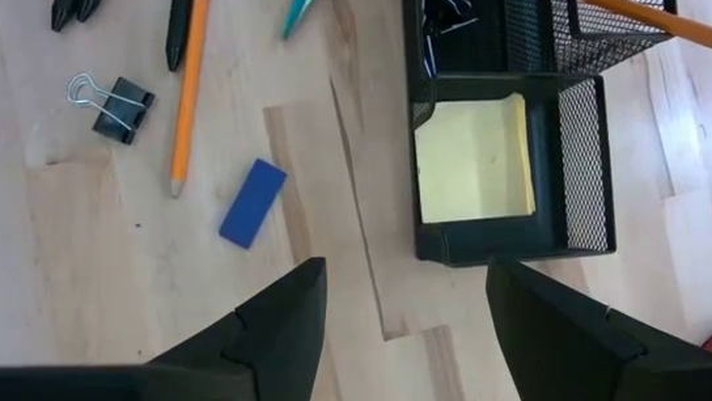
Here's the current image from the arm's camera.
I want to know how far the orange pencil seen at (652,20) is from the camera. (in centimeters) approx. 19 cm
Camera distance of the blue eraser seen at (250,202) (centimeters)? approx. 25 cm
Compute the depth of the spot at (253,321) in camera coordinates. (in centimeters) approx. 7 cm
which is deeper the spot at (405,176) or the spot at (635,17) the spot at (405,176)
What's the distance to the spot at (385,134) from the camera position (centimeters)? approx. 27 cm
